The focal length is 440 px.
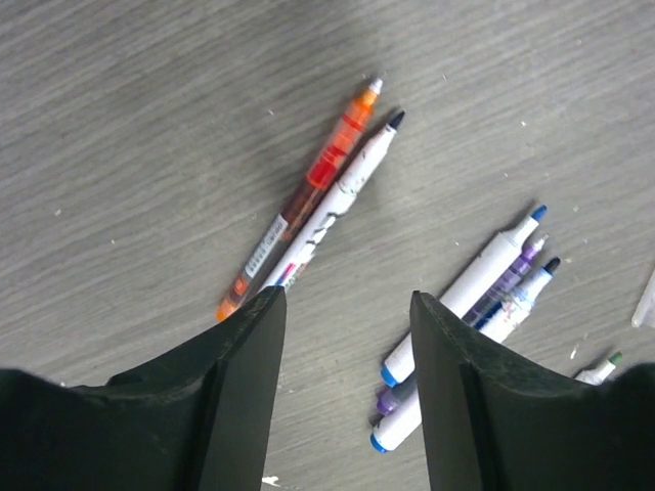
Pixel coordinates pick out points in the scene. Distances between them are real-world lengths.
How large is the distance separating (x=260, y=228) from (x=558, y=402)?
15.2cm

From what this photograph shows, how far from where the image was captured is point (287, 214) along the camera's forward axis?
17.3cm

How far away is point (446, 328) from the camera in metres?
0.102

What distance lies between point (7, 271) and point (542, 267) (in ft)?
0.745

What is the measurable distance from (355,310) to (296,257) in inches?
1.76

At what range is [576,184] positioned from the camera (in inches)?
7.12

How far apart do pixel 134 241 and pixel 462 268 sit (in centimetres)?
14.1

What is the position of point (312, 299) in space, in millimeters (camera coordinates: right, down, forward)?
(-6, 24, 202)

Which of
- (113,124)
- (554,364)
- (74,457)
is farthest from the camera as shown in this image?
(554,364)

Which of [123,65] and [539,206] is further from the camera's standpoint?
[539,206]

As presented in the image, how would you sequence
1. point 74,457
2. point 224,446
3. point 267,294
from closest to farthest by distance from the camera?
point 74,457 < point 224,446 < point 267,294

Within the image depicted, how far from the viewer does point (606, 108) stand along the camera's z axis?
0.165m

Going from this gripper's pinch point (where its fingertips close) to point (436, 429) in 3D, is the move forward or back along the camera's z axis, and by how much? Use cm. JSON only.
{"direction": "back", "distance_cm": 5.0}

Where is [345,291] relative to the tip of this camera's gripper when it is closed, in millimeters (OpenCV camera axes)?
(2, 2, 52)

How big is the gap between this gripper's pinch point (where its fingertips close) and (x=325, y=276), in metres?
0.048

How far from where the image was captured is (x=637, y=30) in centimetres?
15.2

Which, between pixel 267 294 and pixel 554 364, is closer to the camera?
pixel 267 294

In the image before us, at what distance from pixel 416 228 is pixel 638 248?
109mm

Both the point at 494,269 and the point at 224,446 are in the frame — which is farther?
the point at 494,269

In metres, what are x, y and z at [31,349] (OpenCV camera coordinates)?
(-0.135, 0.048, 0.208)

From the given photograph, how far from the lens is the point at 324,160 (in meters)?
0.163

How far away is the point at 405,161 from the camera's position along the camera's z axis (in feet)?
0.565

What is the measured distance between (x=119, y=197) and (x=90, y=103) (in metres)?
0.035

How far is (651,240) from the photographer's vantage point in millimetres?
197

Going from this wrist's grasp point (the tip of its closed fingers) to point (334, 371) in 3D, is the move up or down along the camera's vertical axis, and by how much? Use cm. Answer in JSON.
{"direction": "down", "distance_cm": 4.6}

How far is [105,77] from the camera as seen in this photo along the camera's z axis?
0.501ft

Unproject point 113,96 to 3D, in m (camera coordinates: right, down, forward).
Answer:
(-0.074, -0.051, 0.156)
